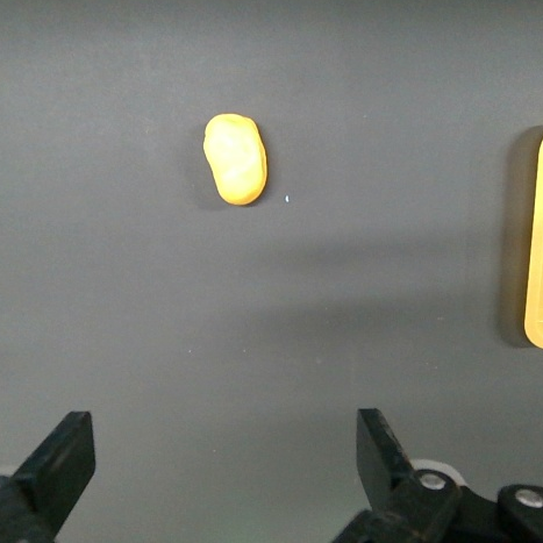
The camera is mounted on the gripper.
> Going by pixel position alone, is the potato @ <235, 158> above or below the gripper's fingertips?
Above.
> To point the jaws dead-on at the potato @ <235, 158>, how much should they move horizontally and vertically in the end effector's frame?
1.0 cm left, then 14.9 cm up.
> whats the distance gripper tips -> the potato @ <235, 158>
34.6 cm.
